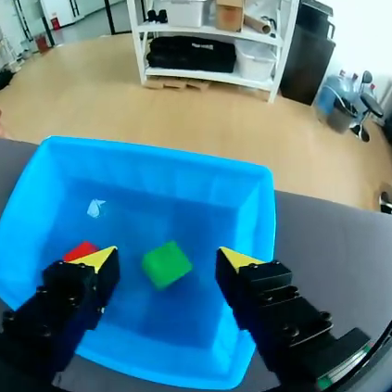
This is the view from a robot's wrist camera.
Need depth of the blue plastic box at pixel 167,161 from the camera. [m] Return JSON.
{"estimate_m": 0.159}
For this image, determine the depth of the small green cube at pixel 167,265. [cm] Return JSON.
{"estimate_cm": 16.2}
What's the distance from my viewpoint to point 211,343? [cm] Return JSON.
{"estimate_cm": 14.6}
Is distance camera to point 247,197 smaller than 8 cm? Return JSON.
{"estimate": false}
